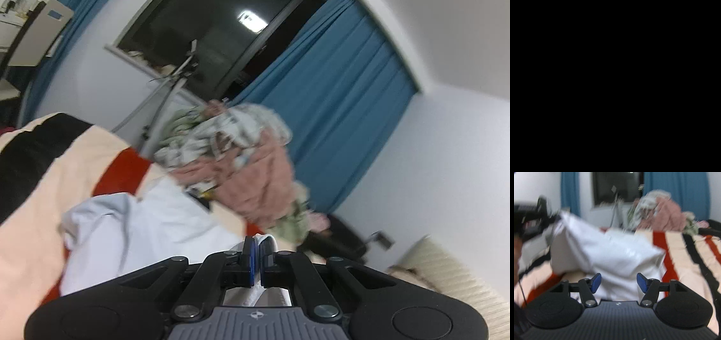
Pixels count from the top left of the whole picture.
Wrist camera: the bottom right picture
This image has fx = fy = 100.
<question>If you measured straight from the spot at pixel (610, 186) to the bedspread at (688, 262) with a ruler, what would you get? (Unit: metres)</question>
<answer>1.949m.</answer>
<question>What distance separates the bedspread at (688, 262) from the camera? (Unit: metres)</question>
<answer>0.330m.</answer>
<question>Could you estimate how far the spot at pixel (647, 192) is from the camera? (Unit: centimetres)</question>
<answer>135.0cm.</answer>
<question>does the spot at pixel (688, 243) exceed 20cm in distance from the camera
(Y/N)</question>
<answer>Y.</answer>
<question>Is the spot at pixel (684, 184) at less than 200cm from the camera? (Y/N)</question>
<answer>Y.</answer>
